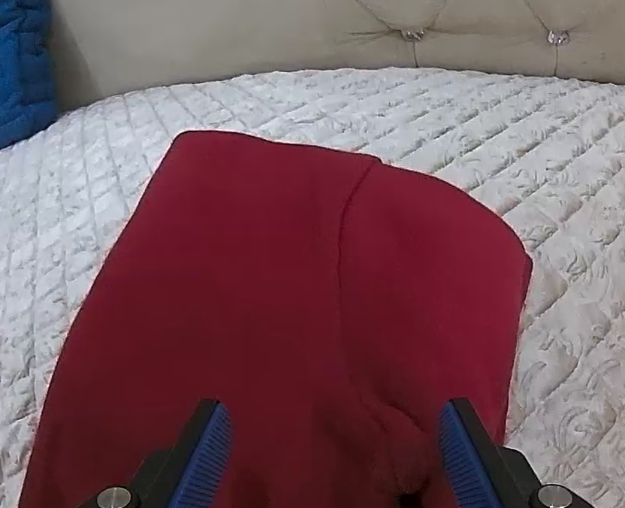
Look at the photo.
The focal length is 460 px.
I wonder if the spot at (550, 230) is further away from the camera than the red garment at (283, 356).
Yes.
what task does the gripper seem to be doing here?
Probably folding or handling cloth
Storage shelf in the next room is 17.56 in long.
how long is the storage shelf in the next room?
17.56 in
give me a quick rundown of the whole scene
A folded piece of dark red fabric lies on a white quilted cover, with two blue-padded gripper fingers reaching in from the bottom edge. Behind it is a beige tufted backing with shiny buttons, and something bright blue and textured sits in the top left corner.
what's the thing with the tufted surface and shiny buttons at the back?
It looks like a padded beige headboard or sofa back with crystal-like buttons.
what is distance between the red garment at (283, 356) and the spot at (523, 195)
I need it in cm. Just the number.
20.7
